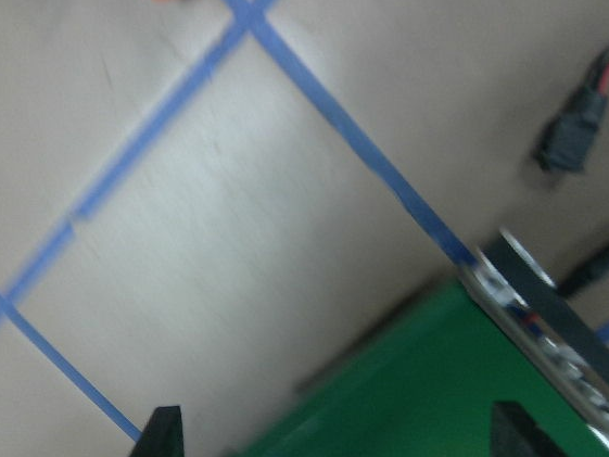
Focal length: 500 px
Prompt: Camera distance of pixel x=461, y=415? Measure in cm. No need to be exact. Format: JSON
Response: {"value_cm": 22}

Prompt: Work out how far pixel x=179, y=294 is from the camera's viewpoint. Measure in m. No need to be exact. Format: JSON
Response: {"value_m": 0.30}

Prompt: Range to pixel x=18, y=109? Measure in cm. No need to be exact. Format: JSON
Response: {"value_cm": 28}

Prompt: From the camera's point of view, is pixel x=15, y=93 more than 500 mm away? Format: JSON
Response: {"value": false}

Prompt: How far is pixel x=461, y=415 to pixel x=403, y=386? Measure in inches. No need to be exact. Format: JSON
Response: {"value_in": 1}

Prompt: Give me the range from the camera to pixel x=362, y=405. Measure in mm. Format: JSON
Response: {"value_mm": 222}

